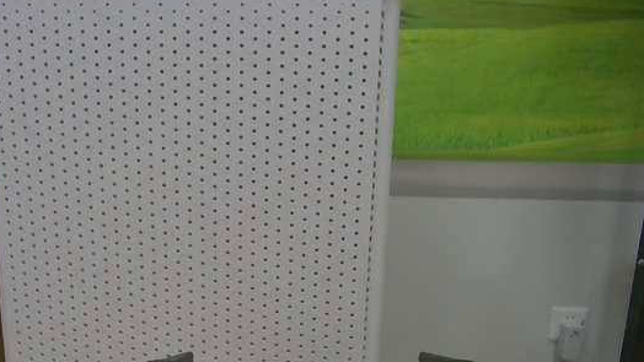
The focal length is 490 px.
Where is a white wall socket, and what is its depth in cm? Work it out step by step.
Pixel: (563, 317)
Endpoints: (549, 323), (585, 323)
Size in pixels = 585 − 549 = 36 px
Physical size ≈ 8.1 cm
Distance = focal length × physical size / size in pixels = 490 × 8.1 / 36 = 110.2 cm
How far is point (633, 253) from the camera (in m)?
1.12
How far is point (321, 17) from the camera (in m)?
0.59
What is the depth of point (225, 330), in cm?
67.6
